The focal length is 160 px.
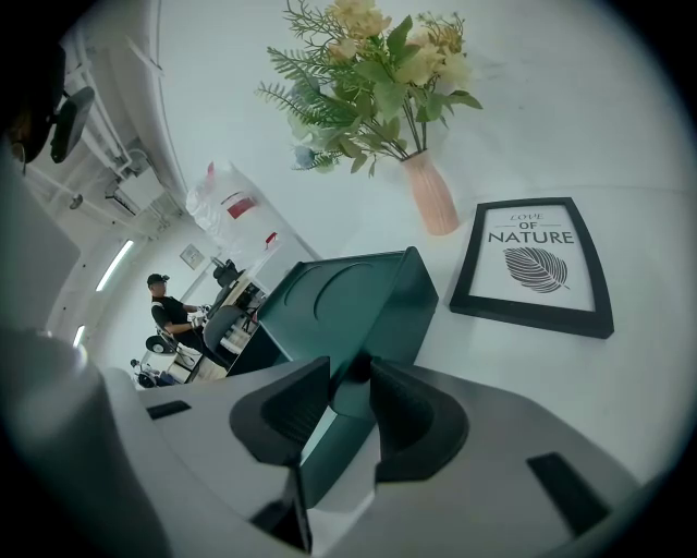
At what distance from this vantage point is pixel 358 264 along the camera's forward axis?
193 millimetres

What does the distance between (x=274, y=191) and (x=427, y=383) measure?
742 millimetres

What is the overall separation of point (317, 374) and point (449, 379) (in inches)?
2.75

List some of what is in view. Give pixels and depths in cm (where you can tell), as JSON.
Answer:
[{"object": "seated person", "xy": [172, 311]}, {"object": "box", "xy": [349, 289], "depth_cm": 17.0}]

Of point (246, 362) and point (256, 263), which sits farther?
point (256, 263)

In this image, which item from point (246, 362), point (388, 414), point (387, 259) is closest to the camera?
point (388, 414)

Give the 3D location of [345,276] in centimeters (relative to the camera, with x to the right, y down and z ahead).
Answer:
(-0.5, 0.0, 19.3)

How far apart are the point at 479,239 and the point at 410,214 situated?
20.9cm

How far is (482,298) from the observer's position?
131 mm

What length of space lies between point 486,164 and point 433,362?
1.031 ft

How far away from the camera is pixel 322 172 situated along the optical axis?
0.285 metres

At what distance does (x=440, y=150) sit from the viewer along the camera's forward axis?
8.96 inches

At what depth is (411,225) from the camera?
1.069 feet

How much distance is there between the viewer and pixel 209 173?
0.547 m

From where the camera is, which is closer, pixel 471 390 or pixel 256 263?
pixel 471 390

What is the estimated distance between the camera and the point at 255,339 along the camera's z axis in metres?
0.256

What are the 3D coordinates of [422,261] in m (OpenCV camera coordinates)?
(0.065, -0.014, 0.142)

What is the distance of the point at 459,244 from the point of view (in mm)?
210
